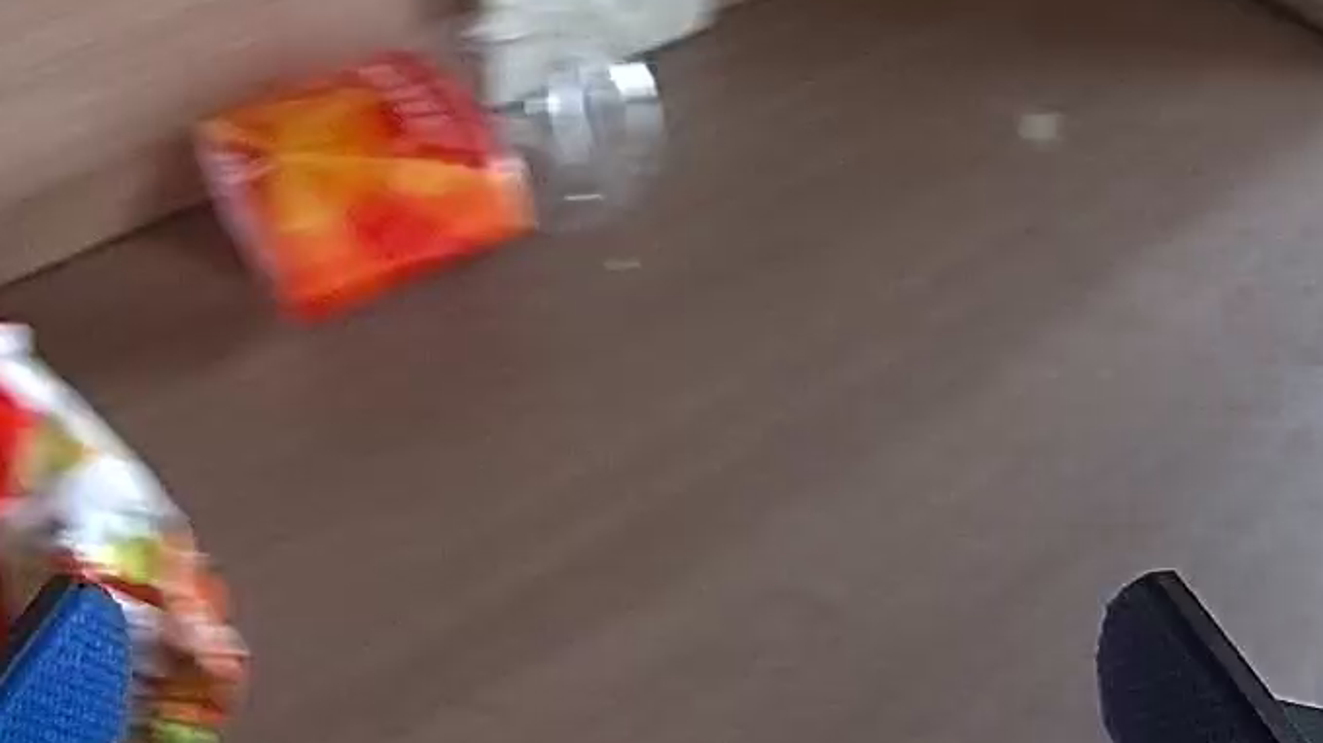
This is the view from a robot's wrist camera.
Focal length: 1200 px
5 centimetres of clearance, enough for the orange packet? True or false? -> false
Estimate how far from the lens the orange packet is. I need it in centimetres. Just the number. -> 26.0
